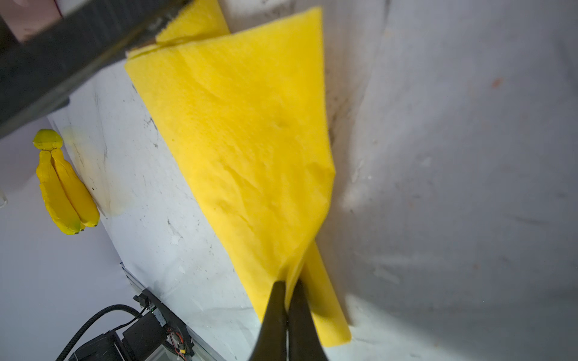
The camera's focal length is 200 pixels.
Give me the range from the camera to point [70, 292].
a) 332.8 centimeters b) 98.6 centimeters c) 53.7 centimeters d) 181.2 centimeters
c)

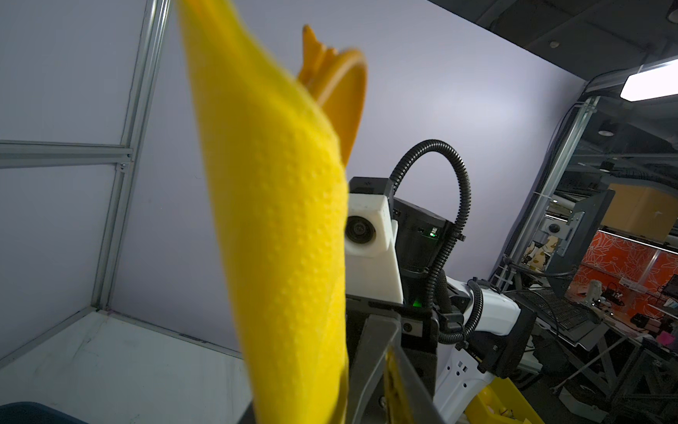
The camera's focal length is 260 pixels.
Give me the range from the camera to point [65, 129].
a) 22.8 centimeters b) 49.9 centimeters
b)

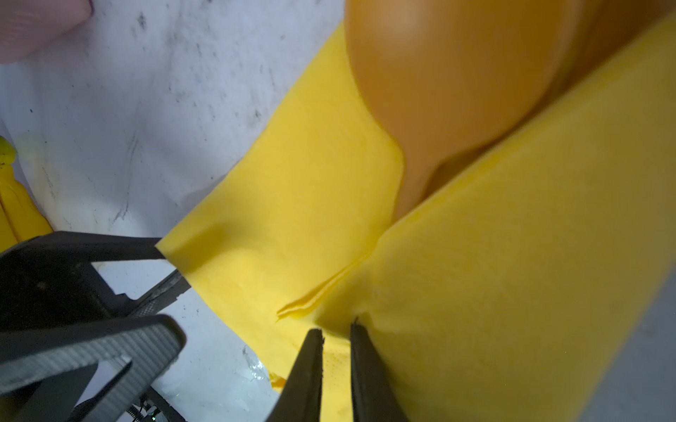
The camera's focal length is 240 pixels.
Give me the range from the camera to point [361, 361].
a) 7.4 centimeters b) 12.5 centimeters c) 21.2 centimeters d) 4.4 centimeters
a)

